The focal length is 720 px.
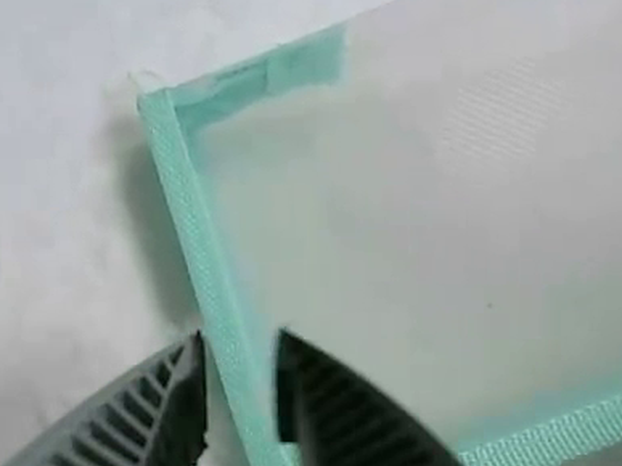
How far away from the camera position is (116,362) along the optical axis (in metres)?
0.198

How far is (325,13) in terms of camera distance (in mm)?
226

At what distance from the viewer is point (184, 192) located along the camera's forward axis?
202 mm

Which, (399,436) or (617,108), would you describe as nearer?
(399,436)

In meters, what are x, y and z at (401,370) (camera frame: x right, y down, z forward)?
(0.024, 0.037, 0.200)

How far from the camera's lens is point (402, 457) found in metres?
0.099

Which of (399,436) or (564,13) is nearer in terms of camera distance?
(399,436)

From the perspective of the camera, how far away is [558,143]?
0.699 feet

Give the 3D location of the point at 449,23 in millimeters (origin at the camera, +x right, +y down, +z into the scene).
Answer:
(42, -64, 224)

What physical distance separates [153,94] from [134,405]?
123mm

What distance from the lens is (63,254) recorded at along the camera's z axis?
0.676 ft

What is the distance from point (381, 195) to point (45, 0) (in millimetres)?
125

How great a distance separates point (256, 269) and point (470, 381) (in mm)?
65

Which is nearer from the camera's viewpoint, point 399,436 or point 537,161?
point 399,436

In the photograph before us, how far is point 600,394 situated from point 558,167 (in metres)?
0.062

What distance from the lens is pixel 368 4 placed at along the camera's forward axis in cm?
22.6

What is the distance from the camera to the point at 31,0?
229mm

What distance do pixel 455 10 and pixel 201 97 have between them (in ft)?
0.269

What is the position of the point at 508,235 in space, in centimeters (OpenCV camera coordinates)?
(5.5, 0.1, 20.8)

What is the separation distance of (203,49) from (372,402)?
145 mm

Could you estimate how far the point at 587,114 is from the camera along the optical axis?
21.6 cm
